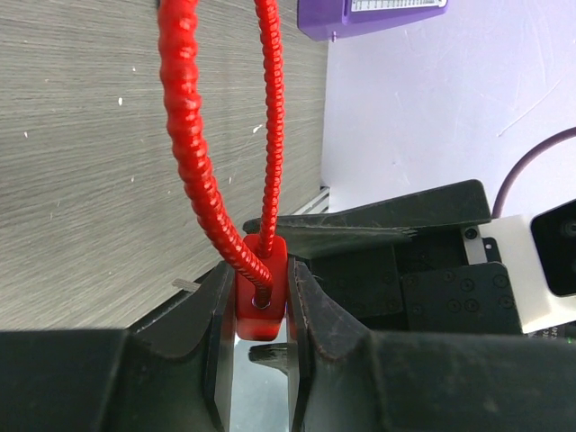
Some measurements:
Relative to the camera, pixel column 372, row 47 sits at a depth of 0.729 m.
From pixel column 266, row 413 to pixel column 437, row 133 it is 0.603 m.
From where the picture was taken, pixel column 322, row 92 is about 0.731 m away.
